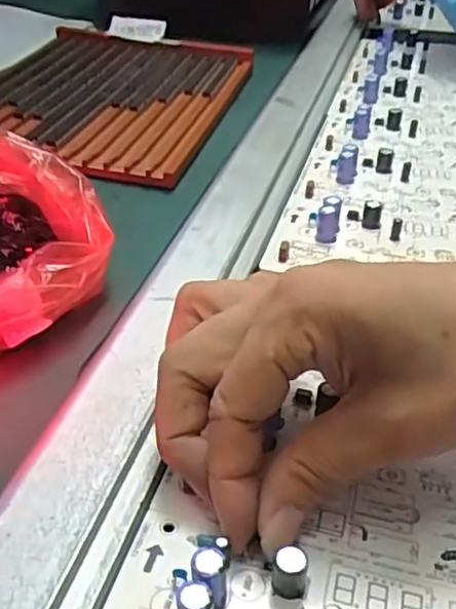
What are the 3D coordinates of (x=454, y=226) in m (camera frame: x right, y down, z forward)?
(0.128, -0.044, 0.386)

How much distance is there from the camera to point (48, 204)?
31.5 centimetres

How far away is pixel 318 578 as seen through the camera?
202 mm

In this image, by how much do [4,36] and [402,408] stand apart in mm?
678

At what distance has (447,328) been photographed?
0.188 meters

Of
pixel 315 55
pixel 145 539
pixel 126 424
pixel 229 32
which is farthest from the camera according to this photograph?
pixel 229 32

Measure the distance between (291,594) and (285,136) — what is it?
336 mm

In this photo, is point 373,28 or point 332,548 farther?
point 373,28

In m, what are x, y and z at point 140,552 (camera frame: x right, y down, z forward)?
(-0.028, 0.079, 0.208)

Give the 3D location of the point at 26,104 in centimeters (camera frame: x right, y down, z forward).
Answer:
(-14.2, -14.1, 46.7)

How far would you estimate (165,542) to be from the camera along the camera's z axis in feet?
0.692

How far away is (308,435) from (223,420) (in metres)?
0.028

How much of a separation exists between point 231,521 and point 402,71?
1.706 ft

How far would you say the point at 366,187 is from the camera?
1.381 feet

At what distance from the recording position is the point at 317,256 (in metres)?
0.360

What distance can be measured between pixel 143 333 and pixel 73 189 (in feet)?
0.262

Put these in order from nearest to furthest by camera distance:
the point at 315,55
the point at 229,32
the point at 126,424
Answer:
the point at 126,424
the point at 315,55
the point at 229,32

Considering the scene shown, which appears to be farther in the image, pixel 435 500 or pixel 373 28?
pixel 373 28

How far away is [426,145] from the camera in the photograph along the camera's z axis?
47.8cm

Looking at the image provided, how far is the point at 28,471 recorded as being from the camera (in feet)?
0.725

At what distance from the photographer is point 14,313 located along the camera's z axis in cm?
26.4

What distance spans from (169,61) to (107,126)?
14.4 cm

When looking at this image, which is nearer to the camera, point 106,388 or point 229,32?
point 106,388
